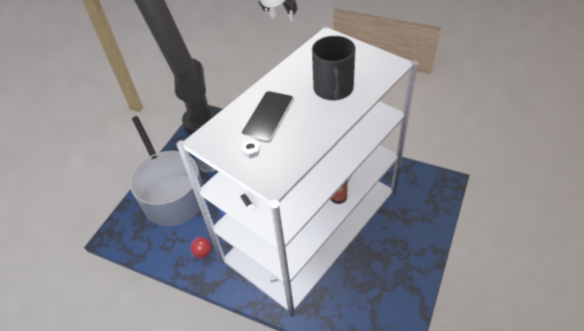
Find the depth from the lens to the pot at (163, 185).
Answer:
I'd say 1.52 meters.
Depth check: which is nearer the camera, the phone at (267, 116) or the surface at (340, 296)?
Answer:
That's the phone at (267, 116).
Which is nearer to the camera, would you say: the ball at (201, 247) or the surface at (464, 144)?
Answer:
That's the ball at (201, 247).
